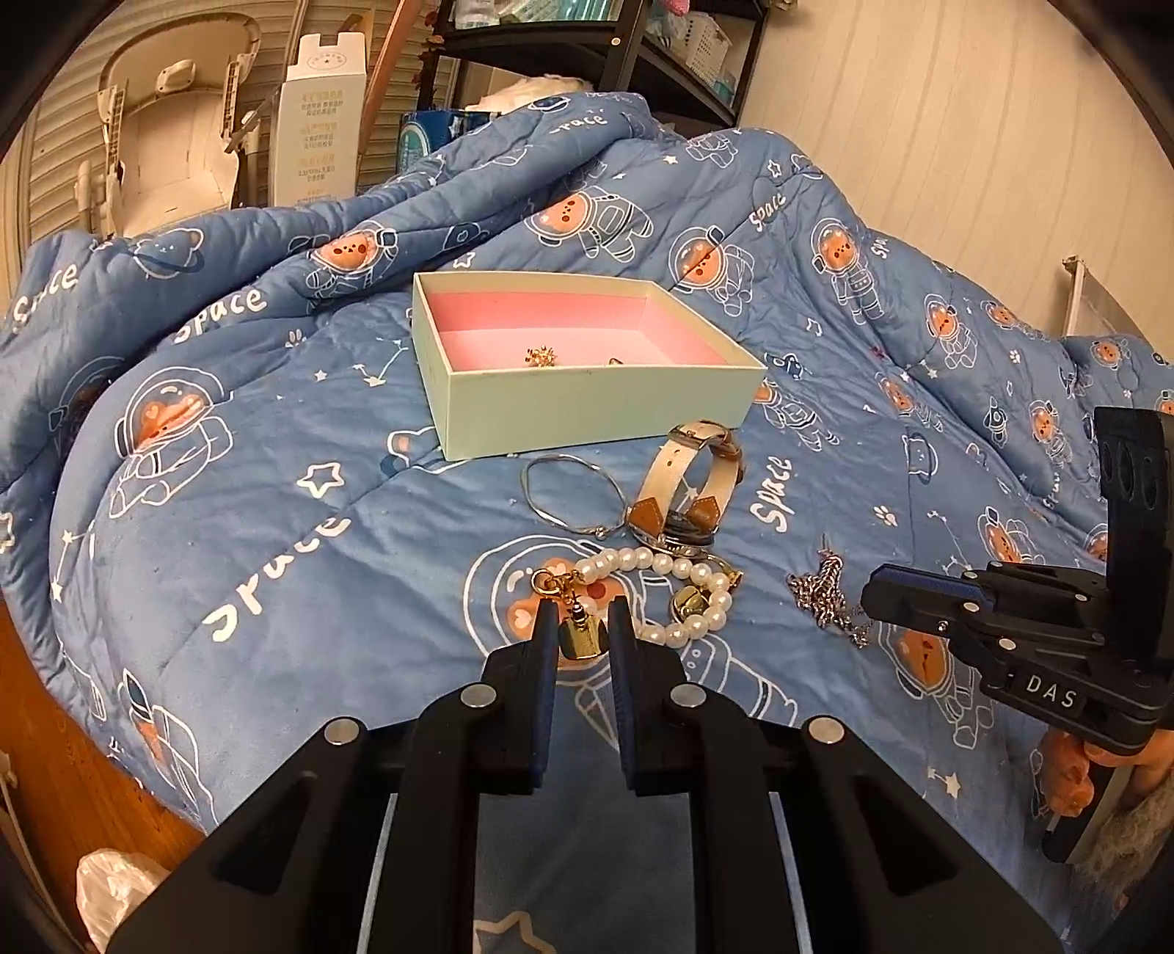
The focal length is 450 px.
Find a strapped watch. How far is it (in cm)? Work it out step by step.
Position in the image: (654, 521)
Opposite edges: (659, 548), (720, 424)
Span in pixels = √((720 - 659)² + (548 - 424)²) = 138 px
True span ≈ 6.2 cm
Depth = focal length · true span / span in pixels = 450 · 6.2 / 138 = 20.2 cm
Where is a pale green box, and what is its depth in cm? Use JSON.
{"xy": [495, 412], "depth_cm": 20.4}
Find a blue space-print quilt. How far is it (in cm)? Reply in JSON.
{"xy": [242, 541], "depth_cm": 14.0}
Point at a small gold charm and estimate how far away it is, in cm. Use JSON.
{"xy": [536, 356], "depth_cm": 29.1}
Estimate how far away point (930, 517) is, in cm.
28.8
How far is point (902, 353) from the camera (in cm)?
46.2
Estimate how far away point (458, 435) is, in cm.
20.5
